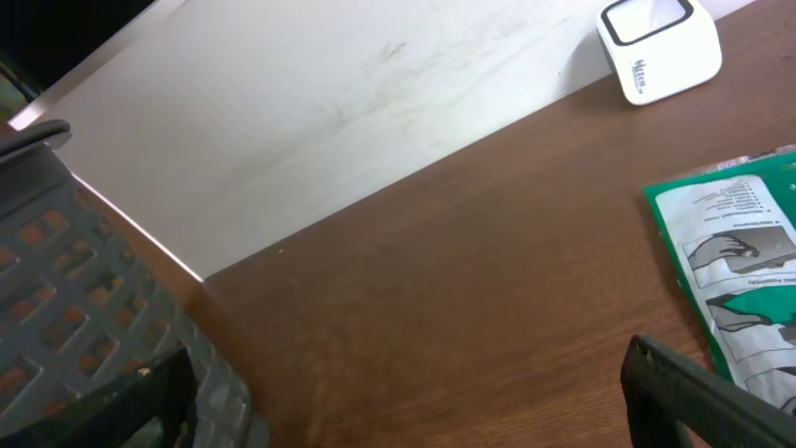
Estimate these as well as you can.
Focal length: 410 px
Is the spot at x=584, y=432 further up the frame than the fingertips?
No
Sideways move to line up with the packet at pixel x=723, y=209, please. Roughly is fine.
Right: 0.21 m
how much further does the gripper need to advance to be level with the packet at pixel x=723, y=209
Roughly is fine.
~0.17 m
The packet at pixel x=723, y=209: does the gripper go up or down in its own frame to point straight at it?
Down
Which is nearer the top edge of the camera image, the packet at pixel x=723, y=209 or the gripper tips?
The packet at pixel x=723, y=209
